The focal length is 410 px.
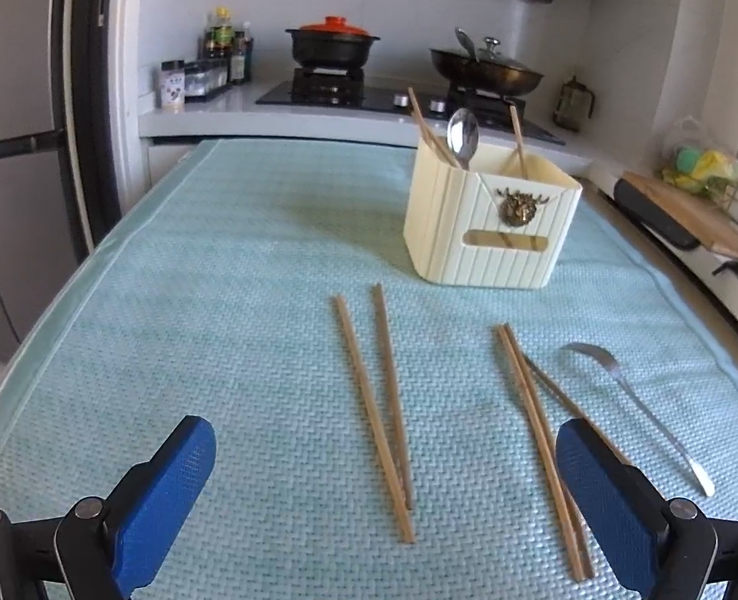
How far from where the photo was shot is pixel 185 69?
765 millimetres

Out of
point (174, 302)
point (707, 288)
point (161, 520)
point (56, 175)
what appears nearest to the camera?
point (161, 520)

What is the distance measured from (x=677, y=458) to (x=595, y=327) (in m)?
0.173

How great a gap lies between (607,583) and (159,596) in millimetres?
257

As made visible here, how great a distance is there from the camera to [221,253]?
41.9 centimetres

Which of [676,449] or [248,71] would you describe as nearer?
[676,449]

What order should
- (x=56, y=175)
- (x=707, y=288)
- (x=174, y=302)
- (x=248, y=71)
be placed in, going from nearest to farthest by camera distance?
1. (x=174, y=302)
2. (x=707, y=288)
3. (x=56, y=175)
4. (x=248, y=71)

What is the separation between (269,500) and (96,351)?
0.646 ft

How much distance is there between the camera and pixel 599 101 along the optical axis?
1.056 metres

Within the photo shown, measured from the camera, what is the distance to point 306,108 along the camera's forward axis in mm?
807

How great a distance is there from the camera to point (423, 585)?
17.9cm

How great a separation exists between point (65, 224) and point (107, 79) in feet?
1.214

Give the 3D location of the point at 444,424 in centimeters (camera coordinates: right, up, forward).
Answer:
(5.3, -8.7, 27.5)

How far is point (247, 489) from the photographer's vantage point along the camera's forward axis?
21.8cm

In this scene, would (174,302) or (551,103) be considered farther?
(551,103)

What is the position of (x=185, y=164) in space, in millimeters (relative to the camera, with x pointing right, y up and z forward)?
(-322, 237, 638)

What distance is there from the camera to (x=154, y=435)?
0.235 meters

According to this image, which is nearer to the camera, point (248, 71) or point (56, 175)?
point (56, 175)

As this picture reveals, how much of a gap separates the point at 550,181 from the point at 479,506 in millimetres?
360

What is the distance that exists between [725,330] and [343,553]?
587 millimetres

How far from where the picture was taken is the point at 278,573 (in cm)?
17.7

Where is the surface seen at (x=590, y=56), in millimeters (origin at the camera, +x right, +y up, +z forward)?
(752, 841, 1073)

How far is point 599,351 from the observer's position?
13.75 inches
